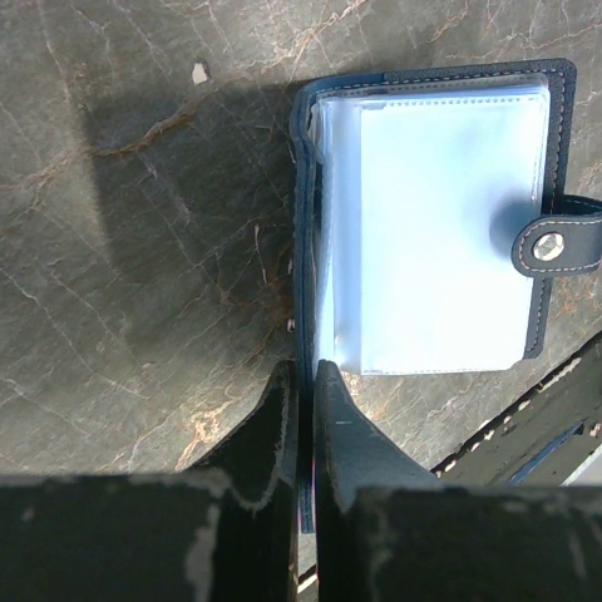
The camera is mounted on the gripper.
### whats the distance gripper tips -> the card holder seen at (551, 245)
80mm

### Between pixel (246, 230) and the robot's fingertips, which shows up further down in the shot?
the robot's fingertips

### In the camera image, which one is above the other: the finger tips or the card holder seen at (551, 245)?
the card holder seen at (551, 245)

